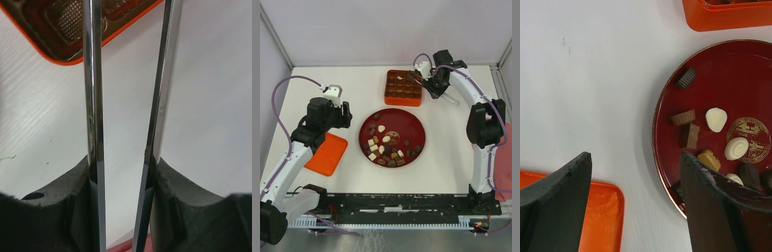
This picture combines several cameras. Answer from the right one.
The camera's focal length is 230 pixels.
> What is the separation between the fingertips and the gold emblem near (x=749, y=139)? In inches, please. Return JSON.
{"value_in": 10.0}
